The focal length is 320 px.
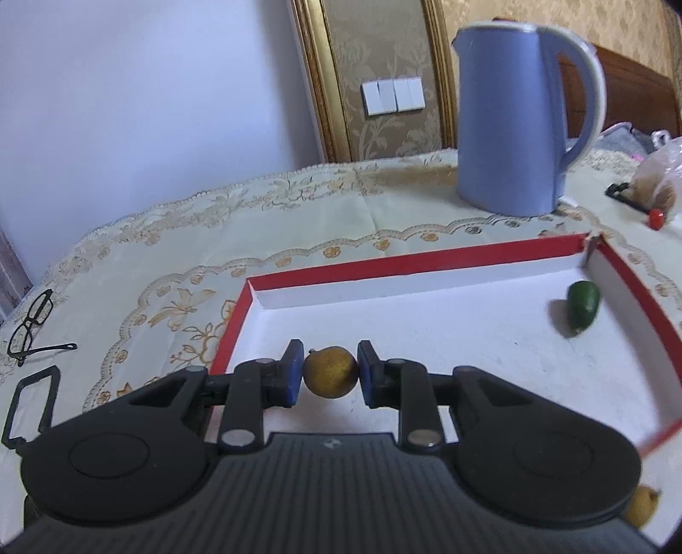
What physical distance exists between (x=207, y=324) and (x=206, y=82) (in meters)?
0.753

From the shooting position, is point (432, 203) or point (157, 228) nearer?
point (432, 203)

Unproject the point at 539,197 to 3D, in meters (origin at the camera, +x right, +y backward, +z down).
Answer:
(0.247, -0.313, -0.086)

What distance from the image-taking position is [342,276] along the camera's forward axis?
0.835 ft

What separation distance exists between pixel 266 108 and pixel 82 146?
0.590m

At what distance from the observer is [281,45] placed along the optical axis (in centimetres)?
70.4

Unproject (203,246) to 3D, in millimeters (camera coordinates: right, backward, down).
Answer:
(-172, -405, -31)

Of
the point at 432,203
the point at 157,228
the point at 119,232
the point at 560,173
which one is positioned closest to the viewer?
the point at 560,173

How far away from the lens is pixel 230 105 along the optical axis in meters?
0.765

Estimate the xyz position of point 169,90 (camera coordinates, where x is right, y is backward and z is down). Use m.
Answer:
(-0.449, -0.697, -0.496)

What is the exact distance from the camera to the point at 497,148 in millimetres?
306

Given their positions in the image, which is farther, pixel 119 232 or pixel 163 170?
pixel 163 170

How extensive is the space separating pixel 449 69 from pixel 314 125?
16.55 inches

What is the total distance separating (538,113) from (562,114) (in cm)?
4.0

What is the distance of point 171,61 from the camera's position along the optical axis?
25.71 inches

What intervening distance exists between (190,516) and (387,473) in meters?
0.037

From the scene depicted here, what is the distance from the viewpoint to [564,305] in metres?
0.205

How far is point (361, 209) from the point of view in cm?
41.0

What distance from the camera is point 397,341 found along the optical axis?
0.219 meters

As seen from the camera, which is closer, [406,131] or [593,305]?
[593,305]

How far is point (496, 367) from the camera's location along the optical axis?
18.2 centimetres

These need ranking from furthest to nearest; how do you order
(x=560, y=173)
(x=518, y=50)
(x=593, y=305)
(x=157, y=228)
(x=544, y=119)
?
(x=157, y=228) > (x=560, y=173) > (x=544, y=119) > (x=518, y=50) > (x=593, y=305)

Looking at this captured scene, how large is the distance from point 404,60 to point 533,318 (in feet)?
2.571
